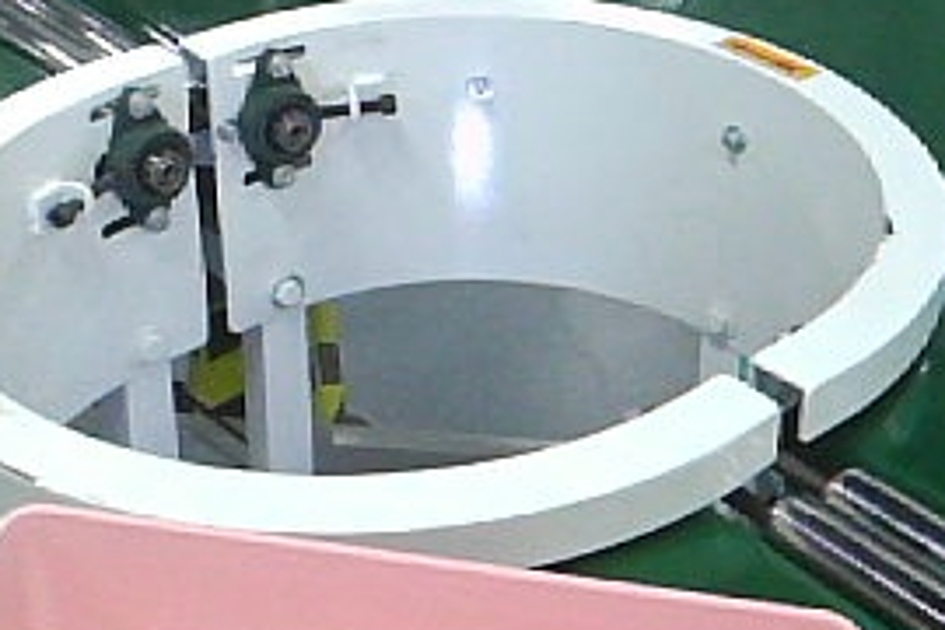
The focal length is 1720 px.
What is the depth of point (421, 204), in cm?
133.0
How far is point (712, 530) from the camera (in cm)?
80.6
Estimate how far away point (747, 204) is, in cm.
121.6
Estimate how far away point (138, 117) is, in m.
1.154
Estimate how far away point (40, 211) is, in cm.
110.9
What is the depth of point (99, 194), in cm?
114.5
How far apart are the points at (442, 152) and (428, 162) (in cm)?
1.4
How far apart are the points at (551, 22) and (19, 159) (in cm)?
40.1
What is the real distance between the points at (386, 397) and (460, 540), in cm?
147.4
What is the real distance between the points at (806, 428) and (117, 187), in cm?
52.2
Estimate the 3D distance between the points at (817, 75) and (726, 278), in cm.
17.6
